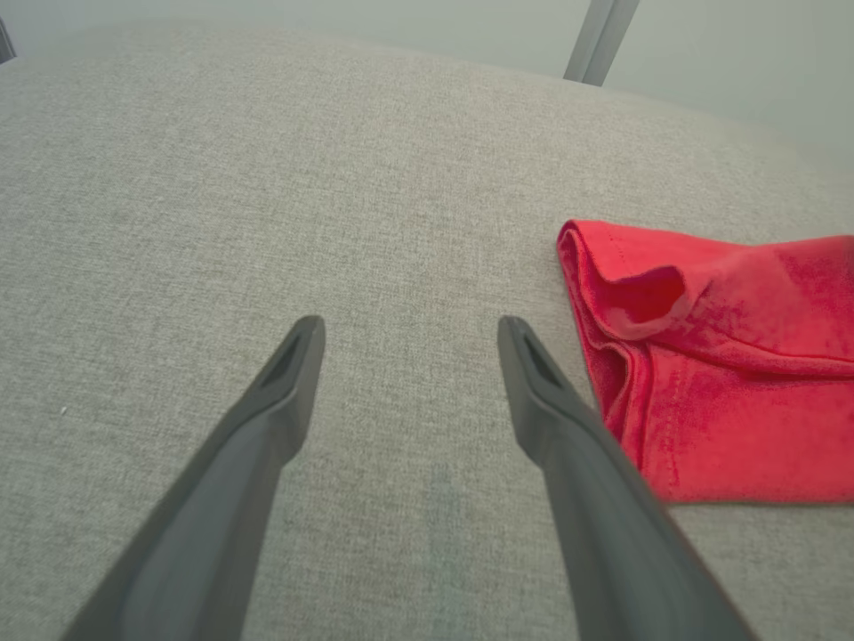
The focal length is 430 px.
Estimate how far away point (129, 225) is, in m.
0.18
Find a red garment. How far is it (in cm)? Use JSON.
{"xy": [775, 352], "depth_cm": 15.5}
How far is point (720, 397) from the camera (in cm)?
15.1
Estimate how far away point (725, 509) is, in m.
0.14
